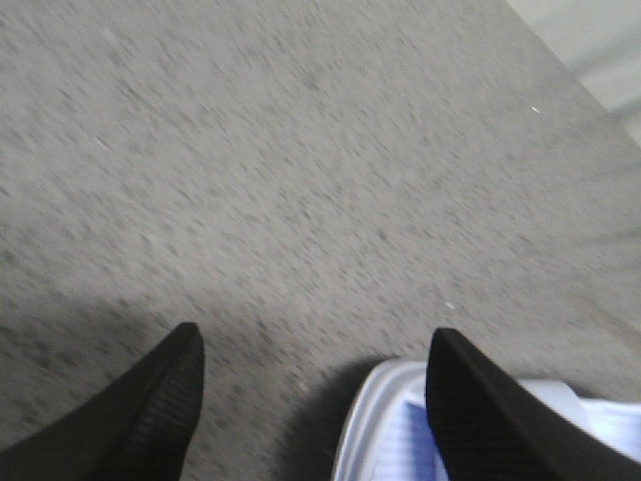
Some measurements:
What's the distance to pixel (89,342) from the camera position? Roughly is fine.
Along the camera's viewing axis, pixel (89,342) is 6 inches out.
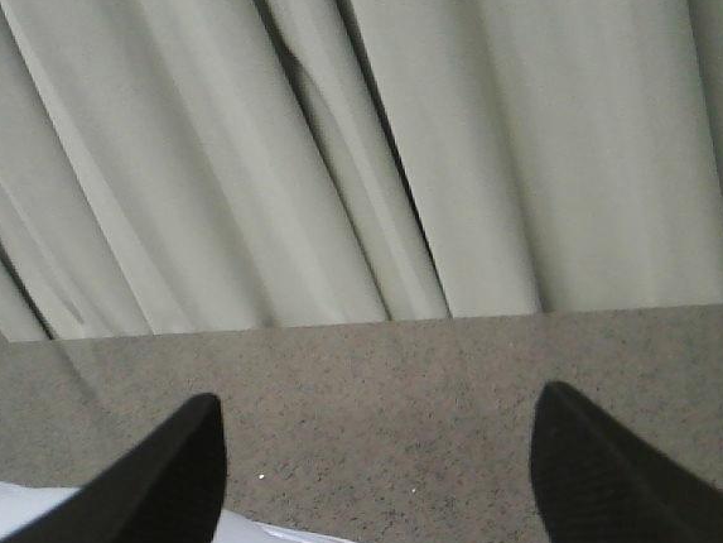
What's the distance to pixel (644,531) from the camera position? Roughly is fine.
Along the camera's viewing axis, pixel (644,531) is 3 inches out.
